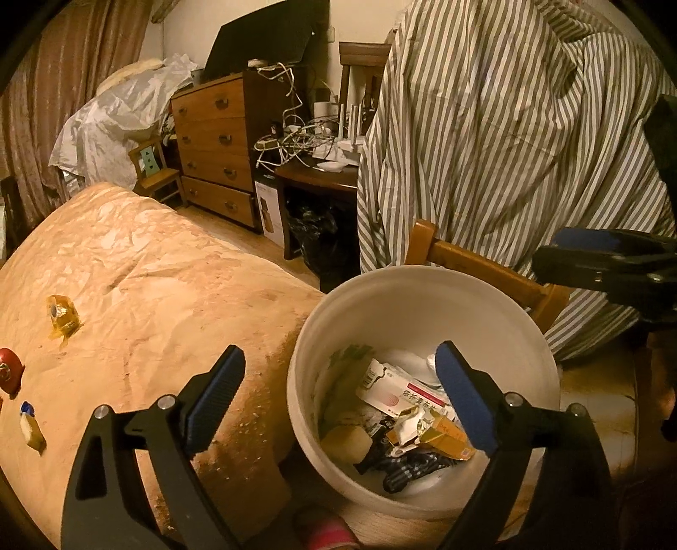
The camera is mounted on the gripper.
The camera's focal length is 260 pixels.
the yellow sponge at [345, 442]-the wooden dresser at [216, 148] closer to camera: The yellow sponge.
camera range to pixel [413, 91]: 19.5in.
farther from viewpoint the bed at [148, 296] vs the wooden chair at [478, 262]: The wooden chair.
